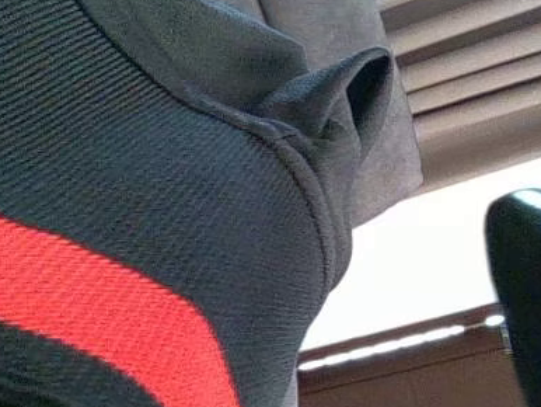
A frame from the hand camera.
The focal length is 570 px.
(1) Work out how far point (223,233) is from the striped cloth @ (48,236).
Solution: approx. 0.024 meters
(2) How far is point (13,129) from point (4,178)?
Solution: approx. 0.007 meters
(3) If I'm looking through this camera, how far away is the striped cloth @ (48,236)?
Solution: approx. 0.065 meters
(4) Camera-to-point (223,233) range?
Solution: approx. 0.080 meters
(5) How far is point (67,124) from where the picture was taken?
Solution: approx. 0.075 meters
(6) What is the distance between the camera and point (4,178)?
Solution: approx. 0.066 meters
